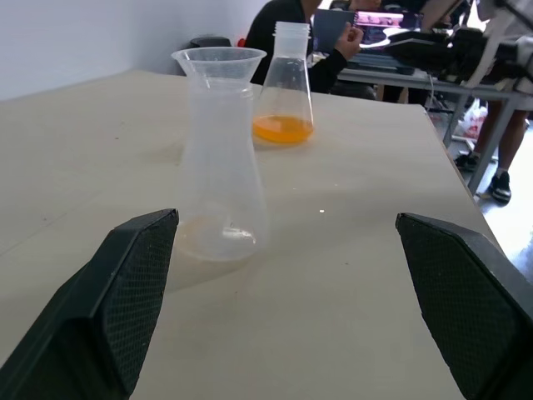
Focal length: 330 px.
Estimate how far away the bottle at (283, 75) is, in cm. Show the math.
Real span ≈ 14.4 cm
Edges: (283, 22), (283, 142)
Span in pixels = 142 − 22 = 120 px
Depth = focal length × real span ÷ span in pixels = 330 × 14.4 ÷ 120 = 39.6 cm
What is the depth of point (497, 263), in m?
0.066
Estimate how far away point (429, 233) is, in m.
0.084
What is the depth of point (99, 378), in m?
0.060
